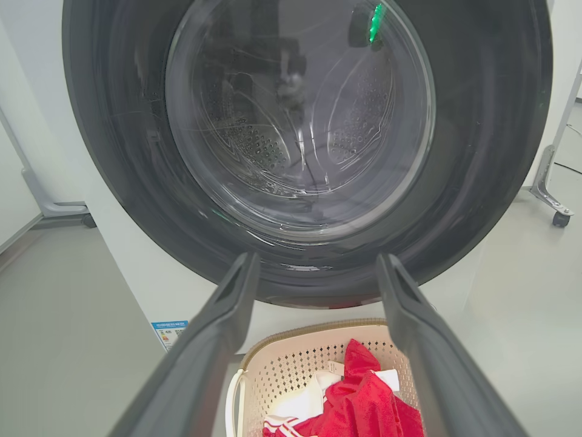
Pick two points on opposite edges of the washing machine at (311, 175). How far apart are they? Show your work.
Real size ≈ 51.9 cm
Edges: (77, 175), (525, 175)
Apparent size = 525 − 77 = 448 px
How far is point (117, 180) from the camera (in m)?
0.34
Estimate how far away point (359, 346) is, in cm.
47.8
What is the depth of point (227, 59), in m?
0.34
